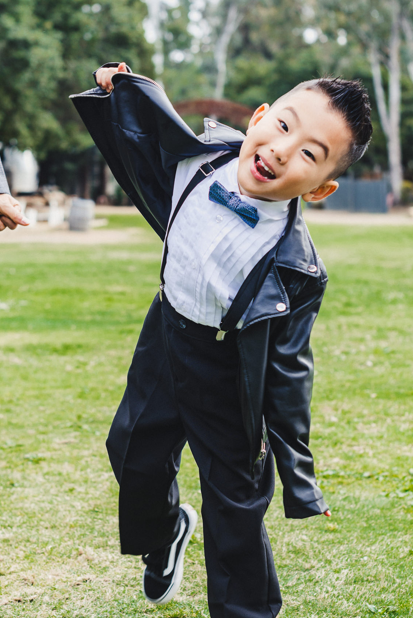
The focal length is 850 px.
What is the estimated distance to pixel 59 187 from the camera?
4158 centimetres

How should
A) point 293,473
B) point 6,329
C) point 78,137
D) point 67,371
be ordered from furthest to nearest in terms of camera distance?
1. point 78,137
2. point 6,329
3. point 67,371
4. point 293,473

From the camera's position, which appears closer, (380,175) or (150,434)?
(150,434)

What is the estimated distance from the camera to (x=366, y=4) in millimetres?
35718

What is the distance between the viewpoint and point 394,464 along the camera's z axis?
4.39 m

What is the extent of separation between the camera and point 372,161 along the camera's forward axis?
150 ft

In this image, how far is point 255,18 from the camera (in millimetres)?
48983

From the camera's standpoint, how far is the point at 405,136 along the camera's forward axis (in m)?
44.7

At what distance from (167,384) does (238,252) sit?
475mm

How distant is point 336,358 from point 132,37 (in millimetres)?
25685

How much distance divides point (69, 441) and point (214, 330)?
262cm

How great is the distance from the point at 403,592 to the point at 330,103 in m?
1.75

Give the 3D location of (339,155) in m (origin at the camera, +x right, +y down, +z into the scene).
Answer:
(0.34, -0.40, 2.23)

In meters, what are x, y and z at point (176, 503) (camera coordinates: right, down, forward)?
(-0.09, 0.62, 2.70)

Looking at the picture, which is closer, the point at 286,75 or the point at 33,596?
the point at 33,596

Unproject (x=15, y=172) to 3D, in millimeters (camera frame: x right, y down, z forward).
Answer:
(-8963, -6419, 39826)

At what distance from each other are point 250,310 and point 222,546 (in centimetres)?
68

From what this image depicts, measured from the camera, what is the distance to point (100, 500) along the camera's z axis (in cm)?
381

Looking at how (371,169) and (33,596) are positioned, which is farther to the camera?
(371,169)

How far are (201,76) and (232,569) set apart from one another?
1709 inches

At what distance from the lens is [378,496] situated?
3.93 meters

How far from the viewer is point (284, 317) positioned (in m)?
2.23

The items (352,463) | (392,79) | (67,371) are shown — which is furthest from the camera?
(392,79)
